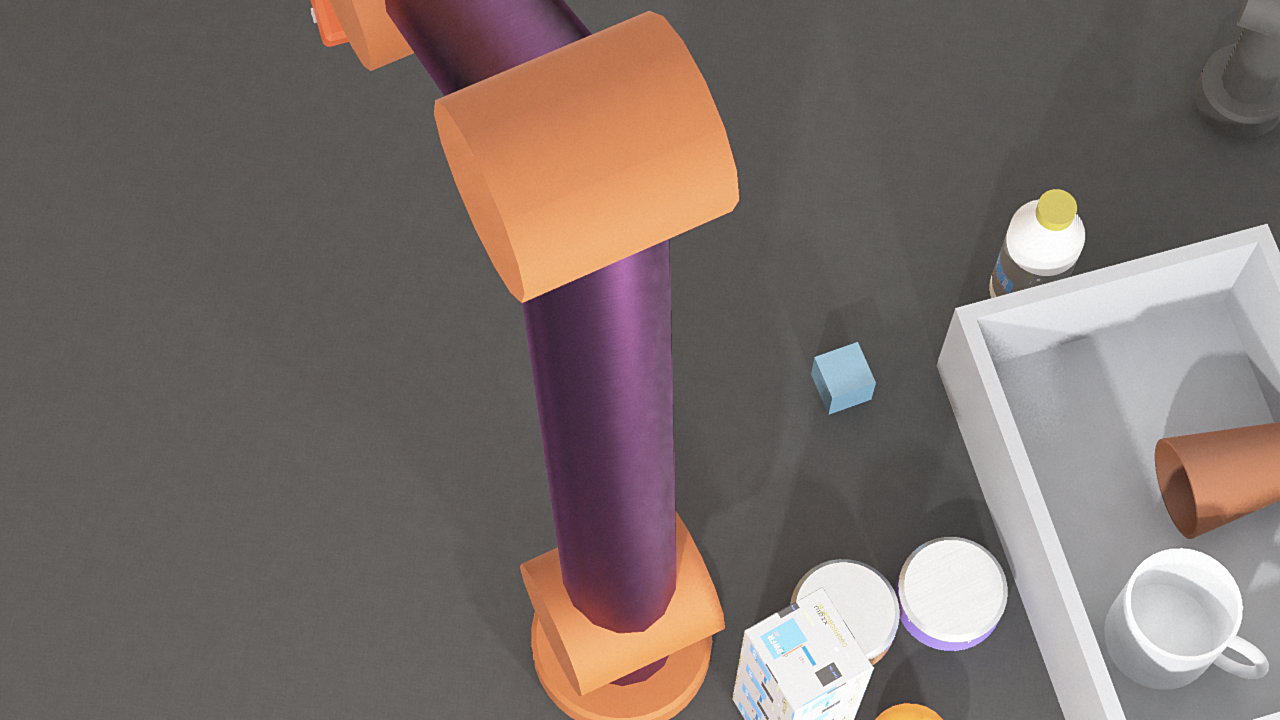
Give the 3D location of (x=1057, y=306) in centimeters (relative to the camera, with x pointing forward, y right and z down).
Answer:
(190.0, 32.8, -4.2)

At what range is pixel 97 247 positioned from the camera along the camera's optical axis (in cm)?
201.8

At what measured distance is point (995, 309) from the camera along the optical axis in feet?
6.15

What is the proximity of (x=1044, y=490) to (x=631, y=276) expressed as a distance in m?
0.80

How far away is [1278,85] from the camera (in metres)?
2.04

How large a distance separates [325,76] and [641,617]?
635 mm

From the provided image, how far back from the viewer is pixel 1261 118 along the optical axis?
6.673ft

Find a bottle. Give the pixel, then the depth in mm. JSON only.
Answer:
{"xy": [1039, 244], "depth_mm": 1885}

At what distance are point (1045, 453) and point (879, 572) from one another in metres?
0.18

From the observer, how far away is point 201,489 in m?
1.94

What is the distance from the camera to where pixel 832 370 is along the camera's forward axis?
194.2 cm

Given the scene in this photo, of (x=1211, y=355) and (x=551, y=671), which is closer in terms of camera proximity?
(x=551, y=671)

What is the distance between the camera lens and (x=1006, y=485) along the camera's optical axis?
186.3cm

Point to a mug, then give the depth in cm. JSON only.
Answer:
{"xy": [1178, 622], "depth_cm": 189.8}

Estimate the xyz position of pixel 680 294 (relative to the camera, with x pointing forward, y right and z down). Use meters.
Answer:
(2.007, 0.034, -0.054)

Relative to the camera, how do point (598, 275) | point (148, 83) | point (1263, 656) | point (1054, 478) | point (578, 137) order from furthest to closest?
1. point (148, 83)
2. point (1054, 478)
3. point (1263, 656)
4. point (598, 275)
5. point (578, 137)

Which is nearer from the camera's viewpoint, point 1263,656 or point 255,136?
point 1263,656

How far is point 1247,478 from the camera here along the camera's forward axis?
73.65 inches

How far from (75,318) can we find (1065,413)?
0.82 meters
